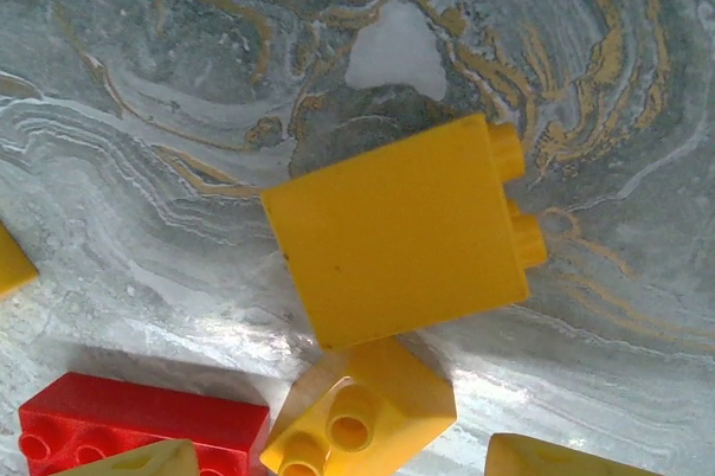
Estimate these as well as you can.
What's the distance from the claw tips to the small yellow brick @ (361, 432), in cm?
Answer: 0.8 centimeters.
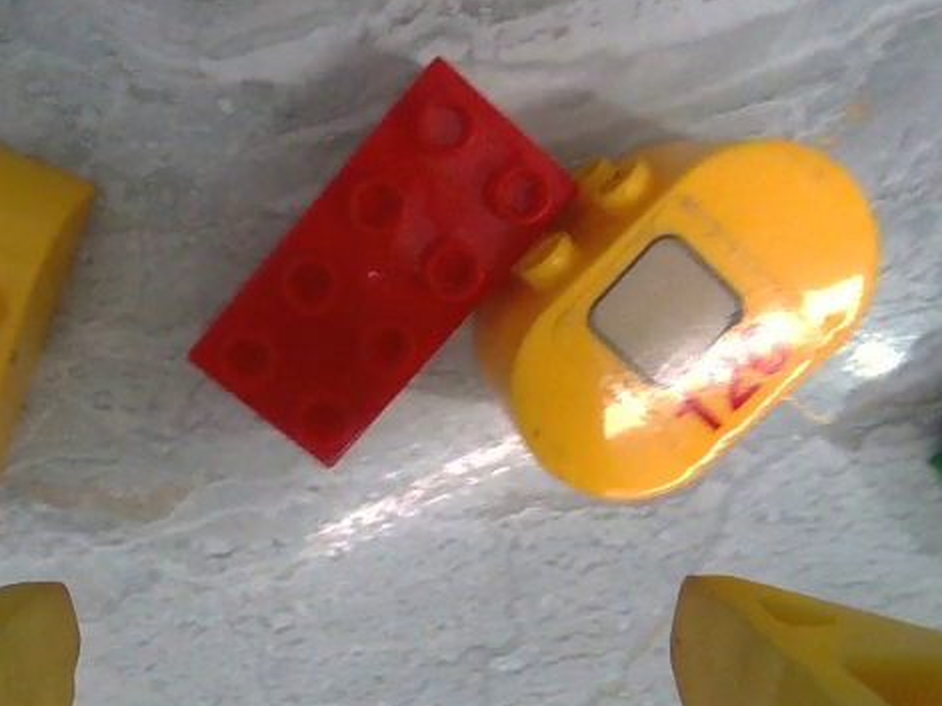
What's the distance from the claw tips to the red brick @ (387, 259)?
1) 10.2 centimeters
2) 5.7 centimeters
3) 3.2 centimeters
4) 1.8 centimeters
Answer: 2
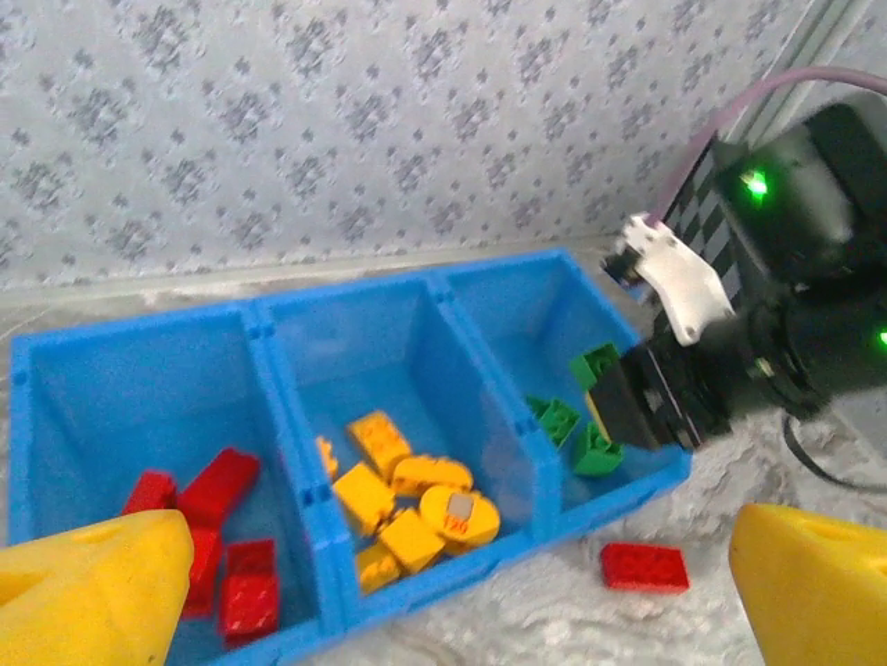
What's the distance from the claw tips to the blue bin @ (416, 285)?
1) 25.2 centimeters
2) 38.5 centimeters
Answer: 2
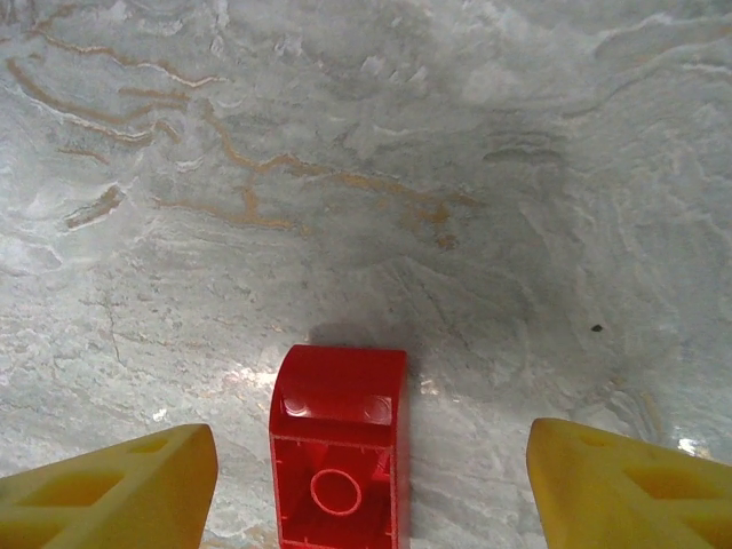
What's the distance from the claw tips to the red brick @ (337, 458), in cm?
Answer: 2.1 centimeters.
